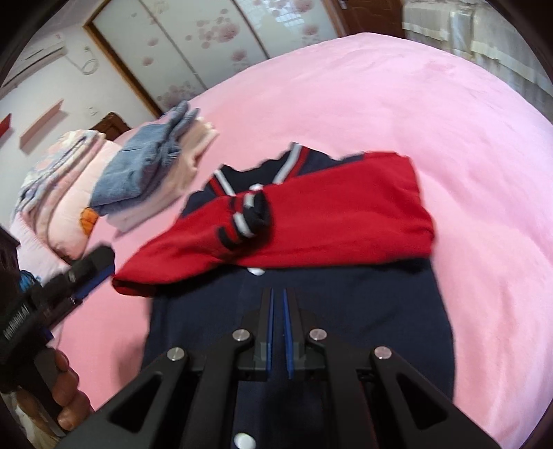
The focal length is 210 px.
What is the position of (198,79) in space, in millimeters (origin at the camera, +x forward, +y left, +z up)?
(1565, 787, 1588)

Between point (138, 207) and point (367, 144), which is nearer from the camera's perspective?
point (367, 144)

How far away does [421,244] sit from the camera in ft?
0.42

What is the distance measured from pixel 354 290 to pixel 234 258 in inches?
4.55

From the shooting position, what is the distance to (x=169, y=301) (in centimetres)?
21.4

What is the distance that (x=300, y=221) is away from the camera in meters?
0.20

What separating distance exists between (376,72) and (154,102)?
94.91 inches

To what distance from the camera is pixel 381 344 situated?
111 mm

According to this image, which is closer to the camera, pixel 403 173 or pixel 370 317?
pixel 370 317

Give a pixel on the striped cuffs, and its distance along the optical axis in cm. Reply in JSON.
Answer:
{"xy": [246, 216], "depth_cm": 18.8}

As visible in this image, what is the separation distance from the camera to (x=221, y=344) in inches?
2.86

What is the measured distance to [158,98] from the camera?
5.548ft

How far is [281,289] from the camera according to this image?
0.17 m

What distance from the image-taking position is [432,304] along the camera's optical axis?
11.3 centimetres

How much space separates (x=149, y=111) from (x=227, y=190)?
2427mm

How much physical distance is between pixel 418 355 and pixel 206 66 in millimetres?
2332

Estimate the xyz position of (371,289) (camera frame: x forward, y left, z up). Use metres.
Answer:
(0.138, -0.068, -0.038)

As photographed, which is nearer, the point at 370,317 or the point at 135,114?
the point at 370,317
